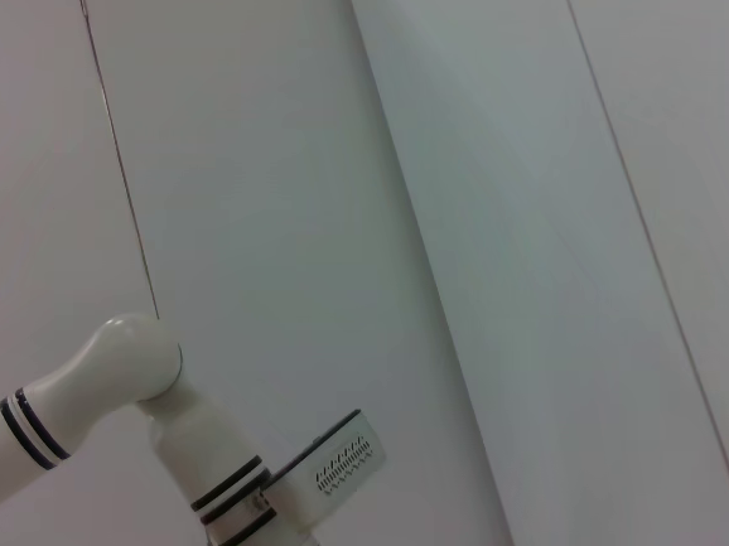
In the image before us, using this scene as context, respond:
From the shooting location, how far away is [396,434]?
3.536 ft

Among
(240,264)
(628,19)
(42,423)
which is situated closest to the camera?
(42,423)

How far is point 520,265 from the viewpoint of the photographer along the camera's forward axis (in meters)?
0.93

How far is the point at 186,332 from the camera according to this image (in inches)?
39.58

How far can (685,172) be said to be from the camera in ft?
2.31

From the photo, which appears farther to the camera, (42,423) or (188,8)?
(188,8)

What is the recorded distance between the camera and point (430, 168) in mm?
1081

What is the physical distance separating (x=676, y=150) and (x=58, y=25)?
0.78 meters

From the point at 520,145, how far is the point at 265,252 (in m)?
0.38

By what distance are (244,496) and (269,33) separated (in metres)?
0.77

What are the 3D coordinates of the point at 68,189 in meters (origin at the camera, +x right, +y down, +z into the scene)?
(-0.374, -0.106, 0.987)

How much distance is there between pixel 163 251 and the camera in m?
1.01

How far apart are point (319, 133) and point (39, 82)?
1.223 feet

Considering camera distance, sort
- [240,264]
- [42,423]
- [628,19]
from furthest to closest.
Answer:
[240,264]
[628,19]
[42,423]

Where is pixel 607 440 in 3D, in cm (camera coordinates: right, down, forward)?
(26.7, 18.5, 83.7)

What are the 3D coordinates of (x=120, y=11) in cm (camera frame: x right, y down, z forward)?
(-32.8, -35.2, 104.9)

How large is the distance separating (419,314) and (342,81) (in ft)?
1.21

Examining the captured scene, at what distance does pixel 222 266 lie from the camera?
103.9 cm

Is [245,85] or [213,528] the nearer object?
[213,528]

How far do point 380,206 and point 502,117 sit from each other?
10.59 inches

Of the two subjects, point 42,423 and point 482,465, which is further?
point 482,465

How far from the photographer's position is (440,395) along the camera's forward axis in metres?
1.11

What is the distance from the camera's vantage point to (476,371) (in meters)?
1.05
